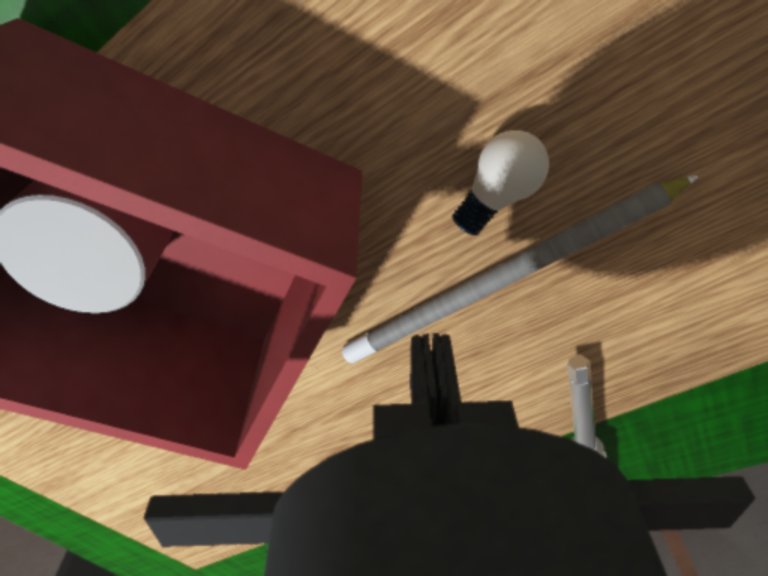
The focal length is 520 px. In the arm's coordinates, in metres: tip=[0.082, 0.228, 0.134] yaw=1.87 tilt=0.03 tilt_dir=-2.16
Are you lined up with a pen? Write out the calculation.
Pen: pixel (519, 266)
Spot straight below the gripper: (417, 252)
Error right in the image ≈ 0.038 m
Error up in the image ≈ -0.002 m
Image right, in the arm's axes = (cos(yaw), sin(yaw)) = (cos(1.87), sin(1.87)) = (-0.295, 0.956)
Image up, in the arm's axes = (-sin(yaw), cos(yaw)) = (-0.956, -0.295)
Move = error right × image right + error up × image up = 0.038 × (-0.295, 0.956) + (-0.002) × (-0.956, -0.295) = (-0.009, 0.037) m
Target = tip + move = (0.082, 0.228) + (-0.009, 0.037) = (0.073, 0.265) m
Distance to move = √((-0.009)² + 0.037²) = 0.038 m
Lined up (within 0.02 m)? 0.038 ≥ 0.02, so no
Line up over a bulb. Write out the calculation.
Bulb: pixel (503, 179)
Spot straight below the gripper: (417, 252)
Error right in the image ≈ 0.024 m
Error up in the image ≈ 0.041 m
Image right, in the arm's axes = (cos(yaw), sin(yaw)) = (cos(1.87), sin(1.87)) = (-0.295, 0.956)
Image up, in the arm's axes = (-sin(yaw), cos(yaw)) = (-0.956, -0.295)
Move = error right × image right + error up × image up = 0.024 × (-0.295, 0.956) + 0.041 × (-0.956, -0.295) = (-0.046, 0.011) m
Target = tip + move = (0.082, 0.228) + (-0.046, 0.011) = (0.036, 0.239) m
Distance to move = √((-0.046)² + 0.011²) = 0.047 m
Lined up to begin with (within 0.02 m)? 0.047 ≥ 0.02, so no
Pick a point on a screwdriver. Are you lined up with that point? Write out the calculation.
Screwdriver: pixel (582, 402)
Spot straight below the gripper: (417, 252)
Error right in the image ≈ 0.076 m
Error up in the image ≈ -0.075 m
Image right, in the arm's axes = (cos(yaw), sin(yaw)) = (cos(1.87), sin(1.87)) = (-0.295, 0.956)
Image up, in the arm's axes = (-sin(yaw), cos(yaw)) = (-0.956, -0.295)
Move = error right × image right + error up × image up = 0.076 × (-0.295, 0.956) + (-0.075) × (-0.956, -0.295) = (0.049, 0.095) m
Target = tip + move = (0.082, 0.228) + (0.049, 0.095) = (0.131, 0.323) m
Distance to move = √(0.049² + 0.095²) = 0.107 m
Lined up (within 0.02 m)? 0.107 ≥ 0.02, so no
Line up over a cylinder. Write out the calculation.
Cylinder: pixel (77, 249)
Spot straight below the gripper: (417, 252)
Error right in the image ≈ -0.105 m
Error up in the image ≈ 0.026 m
Image right, in the arm's axes = (cos(yaw), sin(yaw)) = (cos(1.87), sin(1.87)) = (-0.295, 0.956)
Image up, in the arm's axes = (-sin(yaw), cos(yaw)) = (-0.956, -0.295)
Move = error right × image right + error up × image up = -0.105 × (-0.295, 0.956) + 0.026 × (-0.956, -0.295) = (0.006, -0.108) m
Target = tip + move = (0.082, 0.228) + (0.006, -0.108) = (0.088, 0.120) m
Distance to move = √(0.006² + (-0.108)²) = 0.108 m
Lined up to begin with (within 0.02 m)? 0.108 ≥ 0.02, so no
